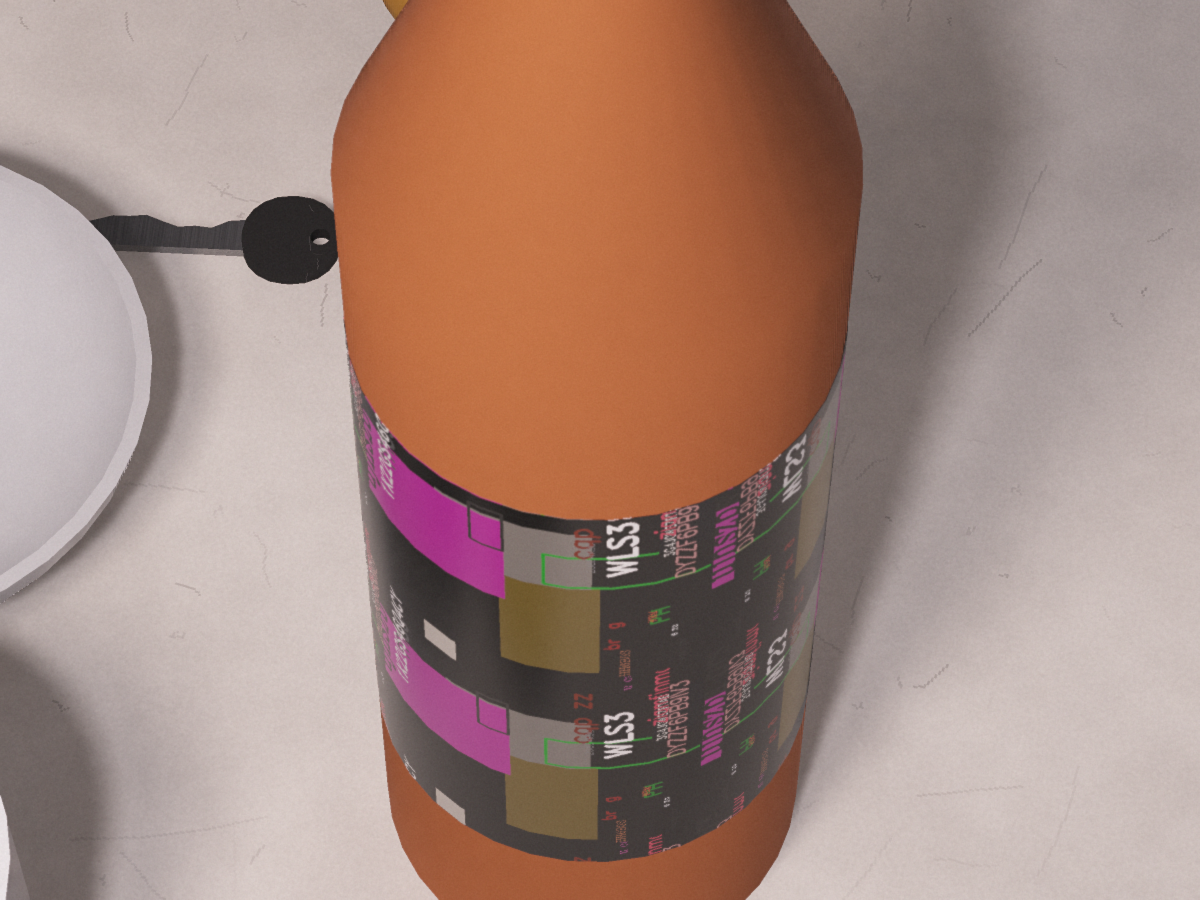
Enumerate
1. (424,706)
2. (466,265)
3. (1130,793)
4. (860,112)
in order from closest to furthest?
(466,265) < (424,706) < (1130,793) < (860,112)

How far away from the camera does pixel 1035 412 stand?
714mm

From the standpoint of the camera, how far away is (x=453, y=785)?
609 millimetres

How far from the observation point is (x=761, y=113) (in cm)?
48.3

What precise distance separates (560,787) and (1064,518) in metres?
0.151

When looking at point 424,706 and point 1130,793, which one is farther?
point 1130,793

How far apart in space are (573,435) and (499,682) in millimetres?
76

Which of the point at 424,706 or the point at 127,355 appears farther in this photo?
the point at 127,355

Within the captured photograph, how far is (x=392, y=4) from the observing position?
28.66 inches

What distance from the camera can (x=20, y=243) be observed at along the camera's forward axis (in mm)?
710

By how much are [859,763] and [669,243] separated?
211 millimetres

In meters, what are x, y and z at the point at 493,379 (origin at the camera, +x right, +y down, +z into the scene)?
(-0.015, -0.010, 0.498)

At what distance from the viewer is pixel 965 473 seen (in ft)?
2.317

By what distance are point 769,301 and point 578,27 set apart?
0.176 ft

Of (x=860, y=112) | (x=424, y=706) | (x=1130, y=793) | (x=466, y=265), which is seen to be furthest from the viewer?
(x=860, y=112)

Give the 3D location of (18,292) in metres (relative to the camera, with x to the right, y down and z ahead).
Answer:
(-0.115, -0.031, 0.712)

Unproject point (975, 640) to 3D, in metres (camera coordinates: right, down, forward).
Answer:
(0.071, 0.036, 0.686)

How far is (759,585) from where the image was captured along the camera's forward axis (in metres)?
0.557

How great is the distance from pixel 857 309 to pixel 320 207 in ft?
0.366

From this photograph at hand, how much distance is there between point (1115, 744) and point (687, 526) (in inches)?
6.79

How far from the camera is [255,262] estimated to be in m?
0.729

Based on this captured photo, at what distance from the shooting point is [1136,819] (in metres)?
0.665
